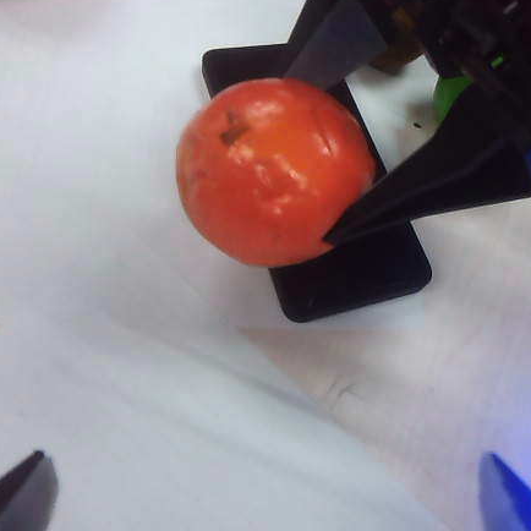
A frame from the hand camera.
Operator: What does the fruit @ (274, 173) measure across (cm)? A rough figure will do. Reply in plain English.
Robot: A grasp on the fruit @ (274, 173) requires a jaw opening of about 7cm.
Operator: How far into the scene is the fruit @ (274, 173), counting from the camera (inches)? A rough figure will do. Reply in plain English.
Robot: The fruit @ (274, 173) is at a depth of 8in.
